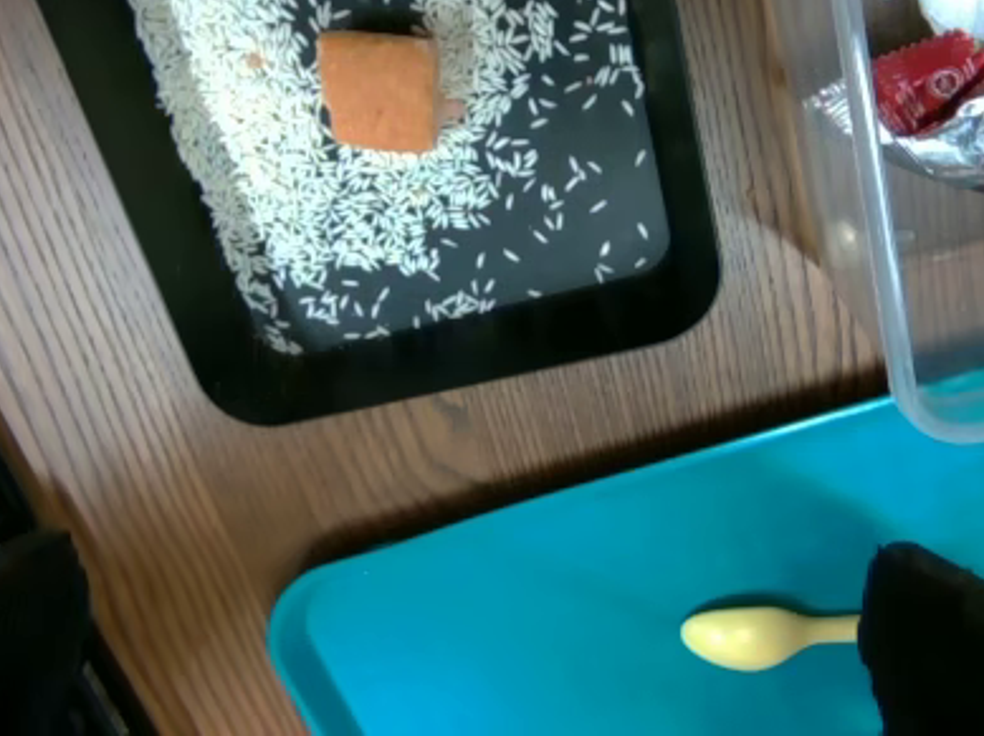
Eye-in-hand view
1. The orange cube is how far from the camera (mm)?
264
2. How much is the width of the orange cube (mm)?
37
3. distance camera the black tray
Use mm.
316
